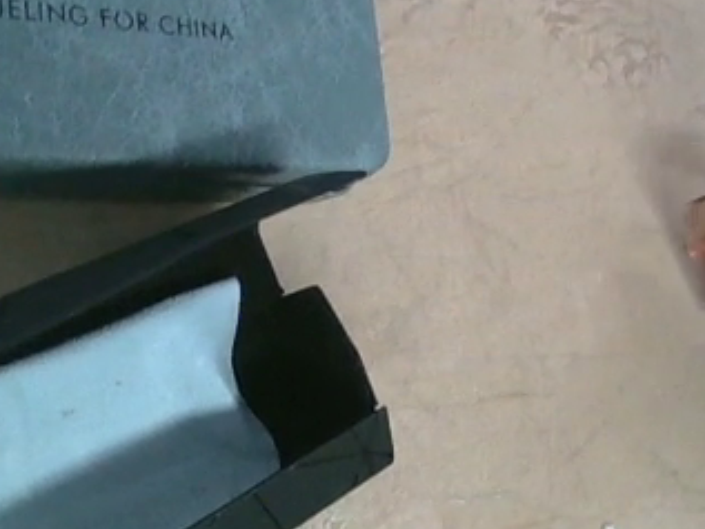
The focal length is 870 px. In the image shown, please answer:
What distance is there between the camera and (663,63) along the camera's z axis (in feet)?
1.221

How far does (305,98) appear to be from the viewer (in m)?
0.222

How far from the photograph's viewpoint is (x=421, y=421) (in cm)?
27.1

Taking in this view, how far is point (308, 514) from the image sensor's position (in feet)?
0.696

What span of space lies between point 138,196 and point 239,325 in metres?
0.042

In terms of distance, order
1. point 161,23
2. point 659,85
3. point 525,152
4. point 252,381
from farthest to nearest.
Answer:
1. point 659,85
2. point 525,152
3. point 252,381
4. point 161,23

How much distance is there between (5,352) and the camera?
186 millimetres

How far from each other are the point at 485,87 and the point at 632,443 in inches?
5.68

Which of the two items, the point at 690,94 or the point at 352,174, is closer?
the point at 352,174

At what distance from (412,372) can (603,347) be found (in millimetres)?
92

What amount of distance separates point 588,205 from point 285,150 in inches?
6.14

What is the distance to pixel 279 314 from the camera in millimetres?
232

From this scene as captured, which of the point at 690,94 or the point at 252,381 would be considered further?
the point at 690,94

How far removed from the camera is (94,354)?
19.8 centimetres

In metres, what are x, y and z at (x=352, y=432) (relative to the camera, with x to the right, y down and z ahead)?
(0.000, 0.042, 0.215)

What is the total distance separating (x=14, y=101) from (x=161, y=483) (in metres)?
0.099

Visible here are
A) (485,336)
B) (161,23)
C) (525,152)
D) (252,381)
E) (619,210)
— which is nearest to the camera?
(161,23)

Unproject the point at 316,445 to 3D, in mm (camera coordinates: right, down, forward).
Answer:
(-9, 48, 226)

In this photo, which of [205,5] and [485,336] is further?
[485,336]

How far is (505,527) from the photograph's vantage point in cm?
28.5

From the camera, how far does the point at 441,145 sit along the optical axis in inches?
11.53

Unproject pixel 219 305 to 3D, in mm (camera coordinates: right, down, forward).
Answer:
(-34, 11, 220)

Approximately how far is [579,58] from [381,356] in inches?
6.04
